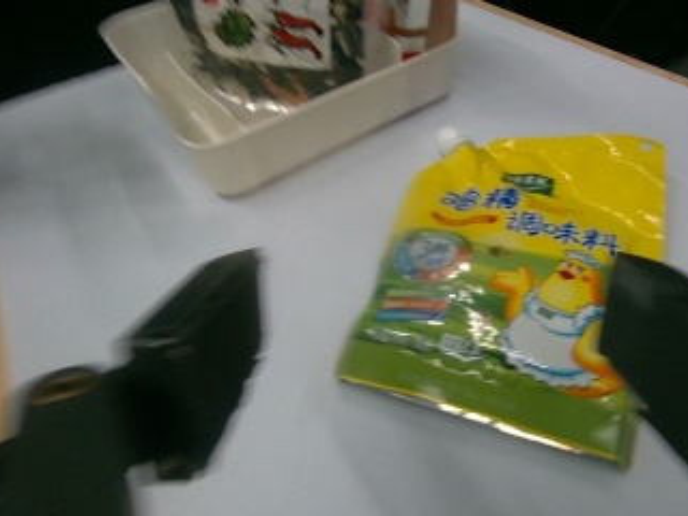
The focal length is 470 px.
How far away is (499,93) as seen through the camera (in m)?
0.378

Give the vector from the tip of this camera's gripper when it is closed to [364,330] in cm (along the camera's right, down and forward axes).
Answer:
(-0.8, 2.9, 11.9)

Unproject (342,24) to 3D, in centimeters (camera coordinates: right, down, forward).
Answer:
(0.0, -15.5, 31.1)

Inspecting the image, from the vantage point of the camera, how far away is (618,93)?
35.3 centimetres

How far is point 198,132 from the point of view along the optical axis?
1.271 ft

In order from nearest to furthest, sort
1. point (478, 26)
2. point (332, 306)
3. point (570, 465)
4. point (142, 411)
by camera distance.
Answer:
1. point (142, 411)
2. point (570, 465)
3. point (332, 306)
4. point (478, 26)

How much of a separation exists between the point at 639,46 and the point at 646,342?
165.6 centimetres

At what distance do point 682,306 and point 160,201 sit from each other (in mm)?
341

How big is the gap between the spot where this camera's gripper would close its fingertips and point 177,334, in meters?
0.062

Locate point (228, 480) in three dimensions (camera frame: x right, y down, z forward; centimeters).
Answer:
(-5.0, 9.8, 21.0)

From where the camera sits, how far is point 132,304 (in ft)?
0.951

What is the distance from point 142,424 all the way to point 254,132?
0.254m

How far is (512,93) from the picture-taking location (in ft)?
1.232

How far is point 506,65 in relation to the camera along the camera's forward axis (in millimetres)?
406

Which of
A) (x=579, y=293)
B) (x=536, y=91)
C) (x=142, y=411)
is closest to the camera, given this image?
(x=142, y=411)

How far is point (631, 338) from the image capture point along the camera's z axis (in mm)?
79

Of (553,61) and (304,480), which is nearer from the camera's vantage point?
(304,480)

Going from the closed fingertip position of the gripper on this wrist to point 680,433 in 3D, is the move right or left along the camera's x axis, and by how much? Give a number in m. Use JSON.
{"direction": "right", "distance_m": 0.033}

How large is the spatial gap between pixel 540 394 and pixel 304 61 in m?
0.265

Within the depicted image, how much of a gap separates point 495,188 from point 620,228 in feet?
0.243

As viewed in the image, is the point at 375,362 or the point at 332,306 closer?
the point at 375,362

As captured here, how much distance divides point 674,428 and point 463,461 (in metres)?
0.141

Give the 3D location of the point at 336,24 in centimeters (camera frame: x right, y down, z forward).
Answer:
(-0.4, -15.5, 31.1)

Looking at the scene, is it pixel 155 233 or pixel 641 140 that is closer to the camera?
pixel 641 140

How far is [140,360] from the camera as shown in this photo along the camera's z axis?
0.064m

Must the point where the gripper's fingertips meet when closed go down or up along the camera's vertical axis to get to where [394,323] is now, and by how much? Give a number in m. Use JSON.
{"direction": "down", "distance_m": 0.025}

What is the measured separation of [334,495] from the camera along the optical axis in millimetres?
197
